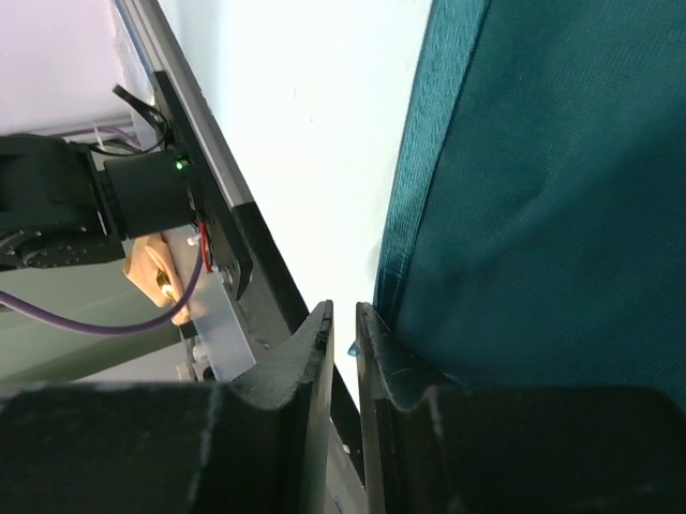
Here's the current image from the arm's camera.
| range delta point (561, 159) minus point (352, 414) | -6.2 in. |
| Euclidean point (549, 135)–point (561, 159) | 0.2 in. |
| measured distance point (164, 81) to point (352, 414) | 11.7 in. |
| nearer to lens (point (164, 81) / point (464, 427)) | Point (464, 427). |
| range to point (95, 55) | 20.7 in. |
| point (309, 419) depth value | 3.0 in. |
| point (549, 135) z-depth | 3.1 in. |
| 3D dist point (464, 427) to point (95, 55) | 25.7 in. |
